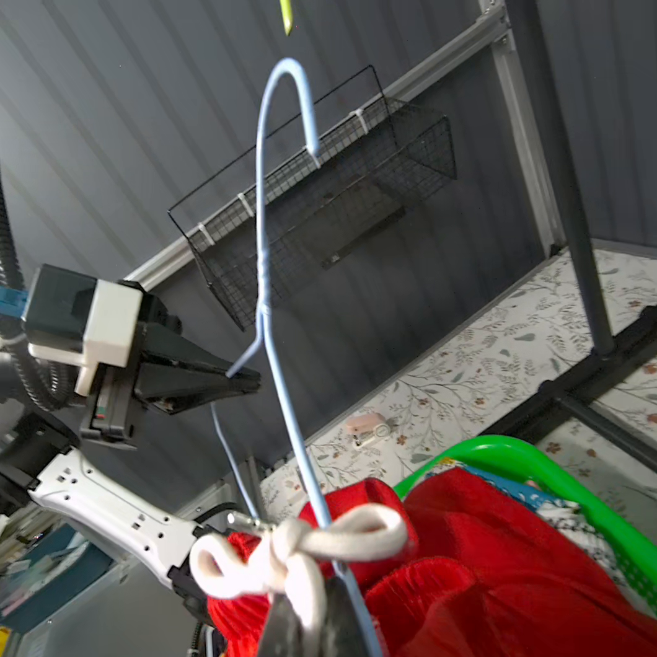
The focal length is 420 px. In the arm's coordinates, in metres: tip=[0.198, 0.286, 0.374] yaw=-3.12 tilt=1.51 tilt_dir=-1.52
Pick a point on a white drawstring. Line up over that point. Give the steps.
White drawstring: at (321, 546)
Going straight down, the gripper lands at: (320, 602)
Offset right in the image ≈ 0.007 m
Offset up in the image ≈ 0.003 m
Image right, in the arm's axes = (cos(yaw), sin(yaw)) = (cos(-3.12), sin(-3.12)) = (-1.000, -0.022)
Image up, in the arm's axes = (-sin(yaw), cos(yaw)) = (0.022, -1.000)
Move = offset right × image right + offset up × image up = 0.007 × (-1.000, -0.022) + 0.003 × (0.022, -1.000) = (-0.007, -0.003) m
Goal = tip + move = (0.198, 0.286) + (-0.007, -0.003) = (0.191, 0.283) m
Distance to move = √((-0.007)² + (-0.003)²) = 0.008 m
Lined up before moving (within 0.02 m)? 0.008 < 0.02, so yes
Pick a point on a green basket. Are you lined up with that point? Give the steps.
Green basket: at (495, 444)
Going straight down, the gripper lands at: (320, 602)
Offset right in the image ≈ 0.068 m
Offset up in the image ≈ 0.273 m
Image right, in the arm's axes = (cos(yaw), sin(yaw)) = (cos(-3.12), sin(-3.12)) = (-1.000, -0.022)
Image up, in the arm's axes = (-sin(yaw), cos(yaw)) = (0.022, -1.000)
Move = offset right × image right + offset up × image up = 0.068 × (-1.000, -0.022) + 0.273 × (0.022, -1.000) = (-0.062, -0.274) m
Goal = tip + move = (0.198, 0.286) + (-0.062, -0.274) = (0.136, 0.012) m
Distance to move = √((-0.062)² + (-0.274)²) = 0.281 m
Lined up (within 0.02 m)? 0.281 ≥ 0.02, so no
